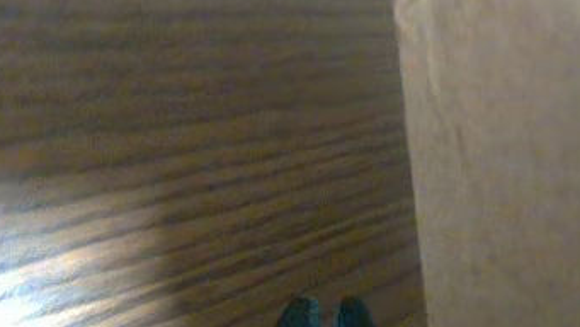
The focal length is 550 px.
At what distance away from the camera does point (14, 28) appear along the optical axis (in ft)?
0.356

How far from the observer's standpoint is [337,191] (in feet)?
0.604

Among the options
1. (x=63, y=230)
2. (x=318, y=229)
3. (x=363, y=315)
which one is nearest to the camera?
(x=363, y=315)

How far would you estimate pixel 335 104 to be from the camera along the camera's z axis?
17.8 centimetres

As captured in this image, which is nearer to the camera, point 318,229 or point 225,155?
point 225,155

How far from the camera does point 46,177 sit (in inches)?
4.62

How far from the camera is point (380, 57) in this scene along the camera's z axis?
191 mm

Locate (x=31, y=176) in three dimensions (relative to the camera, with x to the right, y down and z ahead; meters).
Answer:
(-0.052, 0.002, 0.115)

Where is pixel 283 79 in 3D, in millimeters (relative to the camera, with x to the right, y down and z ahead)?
(-2, -25, 160)

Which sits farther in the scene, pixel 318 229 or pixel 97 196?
pixel 318 229

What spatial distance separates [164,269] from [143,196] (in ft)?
0.066

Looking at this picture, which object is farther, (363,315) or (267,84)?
(267,84)

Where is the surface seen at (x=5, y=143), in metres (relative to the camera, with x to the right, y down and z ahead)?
(-0.055, -0.004, 0.110)

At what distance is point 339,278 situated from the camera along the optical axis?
19.1cm

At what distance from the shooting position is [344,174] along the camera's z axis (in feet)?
0.608

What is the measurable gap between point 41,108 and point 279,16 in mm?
70

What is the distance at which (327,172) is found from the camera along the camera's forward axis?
0.587 feet

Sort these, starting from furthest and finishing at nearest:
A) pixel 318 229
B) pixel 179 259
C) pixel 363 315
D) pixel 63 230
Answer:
pixel 318 229 > pixel 179 259 > pixel 63 230 > pixel 363 315

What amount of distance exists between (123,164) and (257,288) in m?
0.058

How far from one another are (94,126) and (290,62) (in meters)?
0.061

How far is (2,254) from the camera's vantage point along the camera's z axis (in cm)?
11.3
